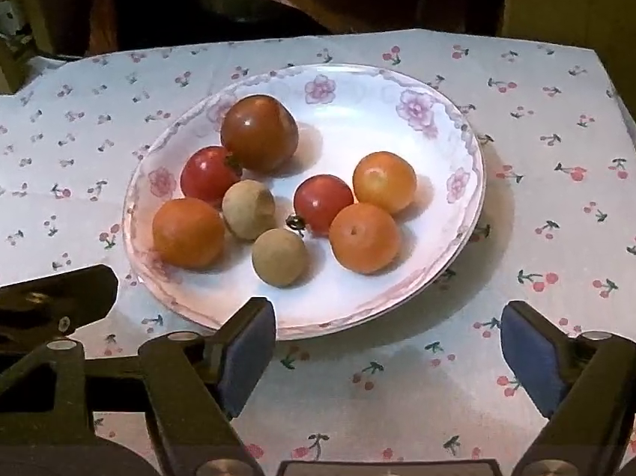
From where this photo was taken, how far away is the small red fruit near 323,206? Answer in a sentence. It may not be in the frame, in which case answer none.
The camera depth at the small red fruit near 323,206 is 256 mm.
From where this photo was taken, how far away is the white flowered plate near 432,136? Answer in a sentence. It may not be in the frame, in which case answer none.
In camera coordinates, the white flowered plate near 432,136 has a depth of 296 mm.
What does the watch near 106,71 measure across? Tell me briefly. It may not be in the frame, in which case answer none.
none
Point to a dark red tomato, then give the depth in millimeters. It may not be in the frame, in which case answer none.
260,132, 281 mm
